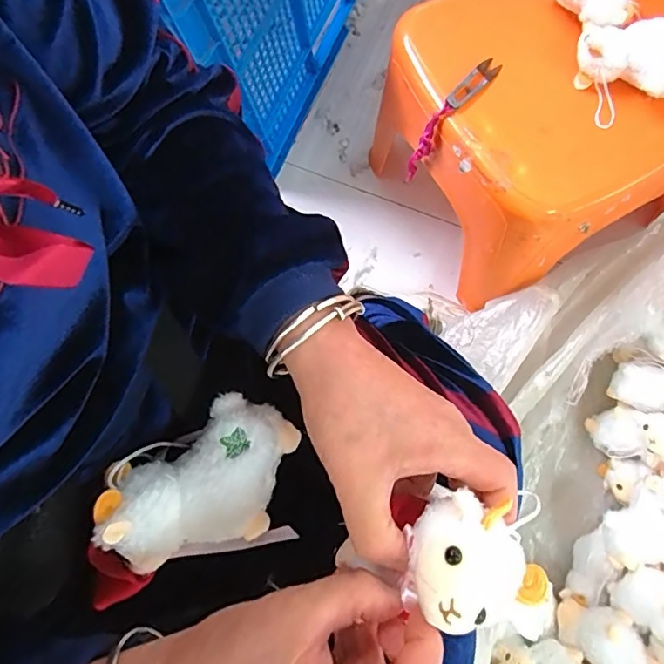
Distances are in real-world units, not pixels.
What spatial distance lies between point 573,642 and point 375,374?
1.933 feet

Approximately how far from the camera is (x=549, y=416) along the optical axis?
0.662m

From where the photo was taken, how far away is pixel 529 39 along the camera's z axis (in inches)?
21.22

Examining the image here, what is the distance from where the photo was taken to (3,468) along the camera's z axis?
0.302 metres

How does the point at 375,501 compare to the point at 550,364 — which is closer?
the point at 375,501

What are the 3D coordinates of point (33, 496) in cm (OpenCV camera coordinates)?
(-16.0, 8.6, 31.7)

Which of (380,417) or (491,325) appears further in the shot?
(491,325)

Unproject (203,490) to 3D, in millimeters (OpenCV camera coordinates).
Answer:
(-76, 94, 341)

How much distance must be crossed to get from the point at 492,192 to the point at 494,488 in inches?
13.41

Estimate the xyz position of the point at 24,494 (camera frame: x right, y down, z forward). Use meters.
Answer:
(-0.162, 0.084, 0.313)

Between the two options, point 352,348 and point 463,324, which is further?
point 463,324

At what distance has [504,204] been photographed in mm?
508

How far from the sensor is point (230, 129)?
1.083 feet

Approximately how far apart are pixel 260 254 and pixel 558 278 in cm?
51.6

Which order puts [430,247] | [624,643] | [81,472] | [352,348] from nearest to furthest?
[352,348] < [81,472] < [624,643] < [430,247]

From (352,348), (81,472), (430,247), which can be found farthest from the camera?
(430,247)

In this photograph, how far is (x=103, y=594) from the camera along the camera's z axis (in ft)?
1.177

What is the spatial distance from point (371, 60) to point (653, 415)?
75.6cm

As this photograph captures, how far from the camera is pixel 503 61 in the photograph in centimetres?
54.7

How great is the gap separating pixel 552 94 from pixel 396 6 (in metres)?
0.539

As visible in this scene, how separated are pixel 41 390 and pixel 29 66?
0.171 metres

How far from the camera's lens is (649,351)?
68.9 cm

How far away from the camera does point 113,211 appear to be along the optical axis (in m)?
0.313
